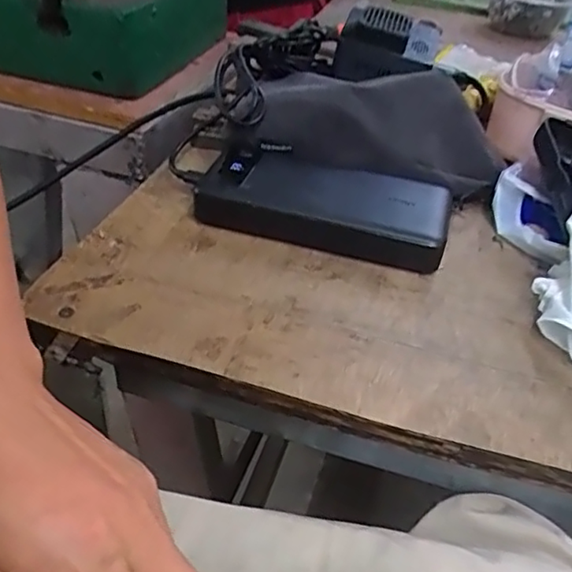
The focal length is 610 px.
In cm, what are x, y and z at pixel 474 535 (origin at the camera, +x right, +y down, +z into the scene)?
(9.1, 12.0, 28.8)

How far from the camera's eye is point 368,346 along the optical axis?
1.020ft

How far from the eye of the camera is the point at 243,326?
317 millimetres

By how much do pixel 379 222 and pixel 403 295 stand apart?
4.8cm

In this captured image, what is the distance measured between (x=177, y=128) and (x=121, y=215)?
294mm

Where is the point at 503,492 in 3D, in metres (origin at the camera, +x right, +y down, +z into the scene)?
(0.112, 0.107, 0.308)

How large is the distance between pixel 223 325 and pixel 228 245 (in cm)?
6.9

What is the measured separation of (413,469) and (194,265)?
0.547ft

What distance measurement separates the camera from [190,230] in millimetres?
382

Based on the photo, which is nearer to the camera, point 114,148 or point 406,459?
point 406,459

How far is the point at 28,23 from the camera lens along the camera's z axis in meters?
0.59

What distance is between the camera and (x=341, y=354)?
306mm

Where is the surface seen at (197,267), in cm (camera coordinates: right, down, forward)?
(-5.1, -1.1, 35.3)

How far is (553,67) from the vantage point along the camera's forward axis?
493 mm

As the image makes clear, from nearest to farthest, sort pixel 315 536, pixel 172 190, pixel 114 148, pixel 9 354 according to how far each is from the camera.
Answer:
1. pixel 9 354
2. pixel 315 536
3. pixel 172 190
4. pixel 114 148

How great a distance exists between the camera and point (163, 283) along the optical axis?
337 mm

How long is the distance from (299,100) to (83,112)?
0.26m

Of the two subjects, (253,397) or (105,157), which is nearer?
(253,397)

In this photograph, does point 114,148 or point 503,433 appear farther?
point 114,148

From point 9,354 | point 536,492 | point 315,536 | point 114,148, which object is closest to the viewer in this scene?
point 9,354

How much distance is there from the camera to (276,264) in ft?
1.18

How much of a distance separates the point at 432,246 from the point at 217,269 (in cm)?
12.6

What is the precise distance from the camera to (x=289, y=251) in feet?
1.22
